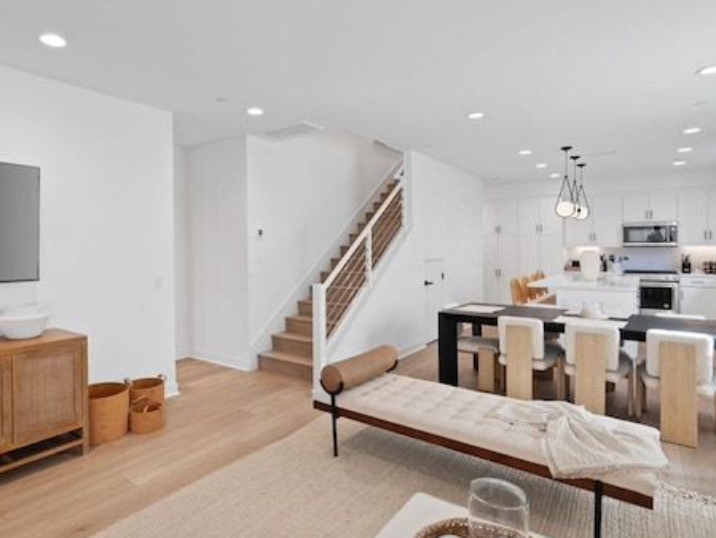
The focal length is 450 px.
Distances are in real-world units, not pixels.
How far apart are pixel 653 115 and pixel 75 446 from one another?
6.17m

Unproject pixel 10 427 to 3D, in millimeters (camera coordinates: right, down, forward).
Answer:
(-2195, 999, 2538)

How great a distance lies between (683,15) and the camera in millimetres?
2881

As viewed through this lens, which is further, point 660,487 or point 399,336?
point 399,336

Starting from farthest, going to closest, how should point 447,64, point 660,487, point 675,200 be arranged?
point 675,200 → point 447,64 → point 660,487

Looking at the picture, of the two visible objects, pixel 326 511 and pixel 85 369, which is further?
pixel 85 369

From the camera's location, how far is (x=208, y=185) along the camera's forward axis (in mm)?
5393

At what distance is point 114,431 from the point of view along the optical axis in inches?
126

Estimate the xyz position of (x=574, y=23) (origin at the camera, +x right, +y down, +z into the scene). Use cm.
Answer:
(129, -149, 292)

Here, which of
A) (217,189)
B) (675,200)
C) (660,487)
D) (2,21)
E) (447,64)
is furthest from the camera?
(675,200)

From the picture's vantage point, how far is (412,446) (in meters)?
3.31

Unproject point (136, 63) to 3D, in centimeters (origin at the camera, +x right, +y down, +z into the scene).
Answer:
(-161, -149, 305)

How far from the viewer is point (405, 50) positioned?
10.3 feet

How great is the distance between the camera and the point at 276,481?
2.72 m

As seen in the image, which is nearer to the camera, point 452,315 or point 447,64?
point 447,64

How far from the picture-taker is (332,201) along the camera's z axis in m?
6.68

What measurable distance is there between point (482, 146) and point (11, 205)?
17.9 feet

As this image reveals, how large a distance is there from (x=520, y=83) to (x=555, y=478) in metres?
3.05

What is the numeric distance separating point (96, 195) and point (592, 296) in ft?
21.3

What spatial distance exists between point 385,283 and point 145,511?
377cm

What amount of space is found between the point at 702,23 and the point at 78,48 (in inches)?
155

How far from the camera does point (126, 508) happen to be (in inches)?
93.3

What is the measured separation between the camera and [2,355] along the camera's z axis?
8.19 feet
